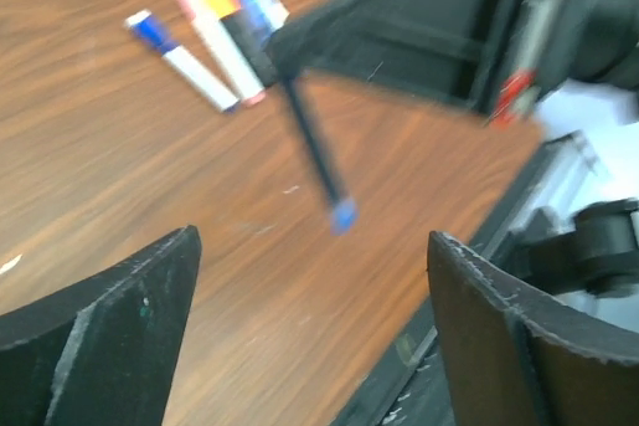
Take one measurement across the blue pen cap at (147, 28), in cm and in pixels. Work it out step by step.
Actual size ≈ 3.8 cm
Edges: (134, 15), (169, 50)
Size in pixels = √((169 − 134)² + (50 − 15)²) = 49 px
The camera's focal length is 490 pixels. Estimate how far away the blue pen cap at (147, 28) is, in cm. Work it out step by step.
Depth = focal length × actual size / size in pixels = 490 × 3.8 / 49 = 38.0 cm
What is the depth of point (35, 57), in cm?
34.5
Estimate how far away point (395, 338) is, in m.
0.43
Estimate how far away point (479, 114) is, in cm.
18.4
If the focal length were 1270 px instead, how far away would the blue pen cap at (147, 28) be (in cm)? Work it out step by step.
Depth = focal length × actual size / size in pixels = 1270 × 3.8 / 49 = 98.5 cm
